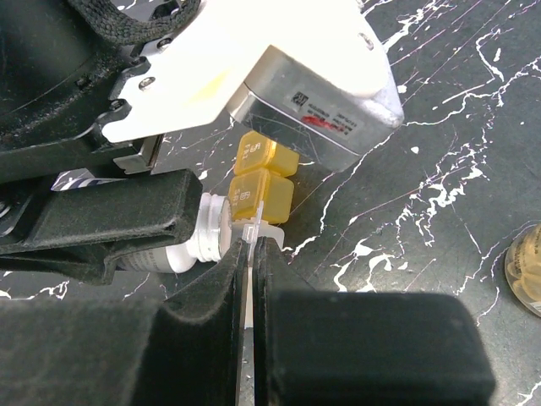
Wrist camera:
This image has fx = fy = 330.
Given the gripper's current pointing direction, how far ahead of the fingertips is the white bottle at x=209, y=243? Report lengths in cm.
1.1 centimetres

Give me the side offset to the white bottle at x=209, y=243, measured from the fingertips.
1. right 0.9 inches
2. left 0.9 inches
2

